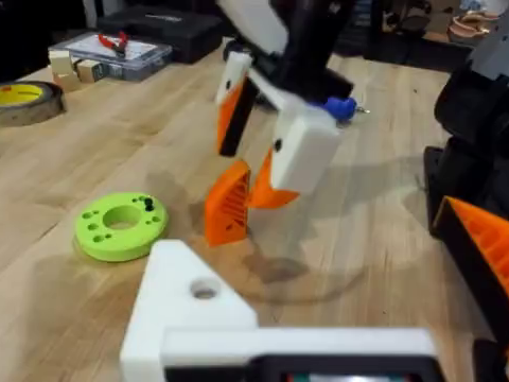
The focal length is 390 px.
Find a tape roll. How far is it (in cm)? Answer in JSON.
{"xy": [16, 104], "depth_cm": 54.1}
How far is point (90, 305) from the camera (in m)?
0.33
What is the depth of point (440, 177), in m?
0.46
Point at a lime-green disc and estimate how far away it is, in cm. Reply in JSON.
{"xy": [122, 222], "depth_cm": 40.5}
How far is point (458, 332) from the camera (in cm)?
32.9
